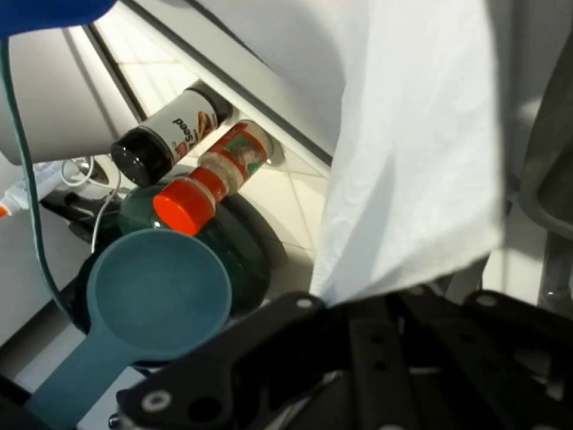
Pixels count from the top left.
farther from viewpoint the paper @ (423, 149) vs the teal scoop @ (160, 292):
the teal scoop
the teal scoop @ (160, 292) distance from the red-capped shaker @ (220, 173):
163 millimeters
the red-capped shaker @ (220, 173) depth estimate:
372 millimeters
